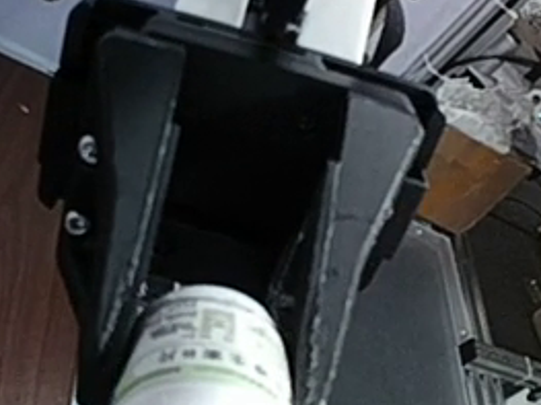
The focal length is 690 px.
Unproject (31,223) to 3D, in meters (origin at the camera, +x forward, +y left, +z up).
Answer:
(0.605, 0.217, -0.020)

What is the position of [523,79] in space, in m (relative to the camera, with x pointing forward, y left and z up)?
(0.812, -0.315, 0.147)

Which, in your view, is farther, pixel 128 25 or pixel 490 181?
pixel 490 181

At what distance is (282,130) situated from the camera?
6.51 inches

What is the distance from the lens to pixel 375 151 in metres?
0.147

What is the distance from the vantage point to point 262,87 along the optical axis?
16.0 centimetres

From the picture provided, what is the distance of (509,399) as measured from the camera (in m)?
0.881

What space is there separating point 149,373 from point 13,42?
29.57 inches

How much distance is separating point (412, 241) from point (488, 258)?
1924 mm

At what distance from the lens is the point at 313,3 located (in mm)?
169

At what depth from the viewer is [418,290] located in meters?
0.906

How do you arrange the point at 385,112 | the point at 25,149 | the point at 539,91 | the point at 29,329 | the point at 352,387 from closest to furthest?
the point at 385,112 → the point at 29,329 → the point at 25,149 → the point at 352,387 → the point at 539,91

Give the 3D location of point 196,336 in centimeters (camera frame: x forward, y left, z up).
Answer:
(10.5, 1.1, -2.1)

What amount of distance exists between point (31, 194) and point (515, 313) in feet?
7.794

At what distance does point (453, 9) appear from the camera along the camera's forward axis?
0.756m

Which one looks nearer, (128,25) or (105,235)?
(105,235)

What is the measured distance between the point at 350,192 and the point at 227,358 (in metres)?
0.049

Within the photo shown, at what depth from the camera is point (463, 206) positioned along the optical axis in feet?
3.237

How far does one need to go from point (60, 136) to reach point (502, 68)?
71.7 centimetres

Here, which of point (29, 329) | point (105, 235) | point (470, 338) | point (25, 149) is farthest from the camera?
point (470, 338)

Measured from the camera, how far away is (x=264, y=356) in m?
0.109

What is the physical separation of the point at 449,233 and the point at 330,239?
0.941m

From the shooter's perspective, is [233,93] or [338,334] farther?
[233,93]
